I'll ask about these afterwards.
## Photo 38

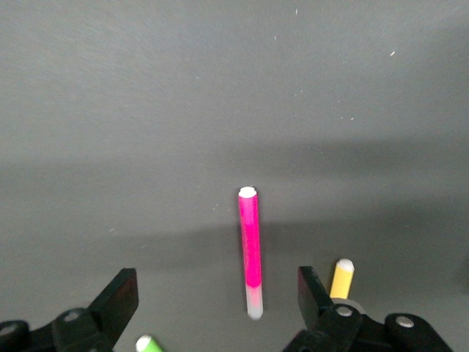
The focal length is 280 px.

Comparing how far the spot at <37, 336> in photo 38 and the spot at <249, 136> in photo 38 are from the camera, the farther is the spot at <249, 136> in photo 38.
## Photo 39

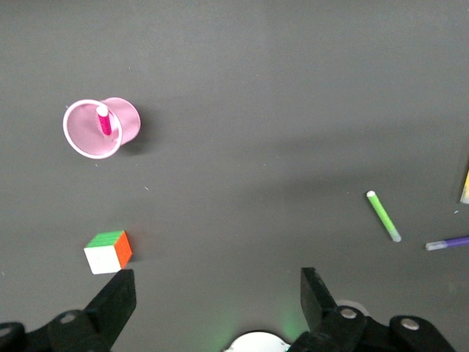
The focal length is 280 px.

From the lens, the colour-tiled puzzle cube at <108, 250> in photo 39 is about 55 cm away.
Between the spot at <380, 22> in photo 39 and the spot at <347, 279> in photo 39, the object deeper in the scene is the spot at <347, 279> in photo 39.
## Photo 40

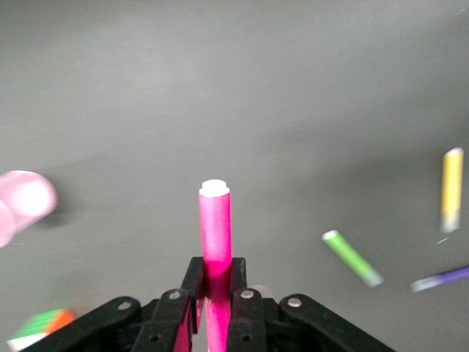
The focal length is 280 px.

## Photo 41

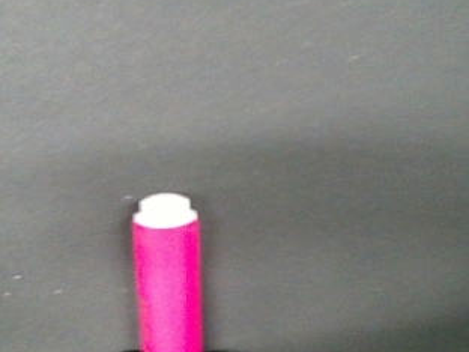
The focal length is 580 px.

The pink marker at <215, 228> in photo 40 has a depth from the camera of 14 cm.
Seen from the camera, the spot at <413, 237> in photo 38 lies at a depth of 26 cm.
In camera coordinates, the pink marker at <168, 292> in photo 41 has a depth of 14 cm.
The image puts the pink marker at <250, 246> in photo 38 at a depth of 25 cm.
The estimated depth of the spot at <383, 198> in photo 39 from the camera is 56 cm.
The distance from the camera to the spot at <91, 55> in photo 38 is 22 cm.
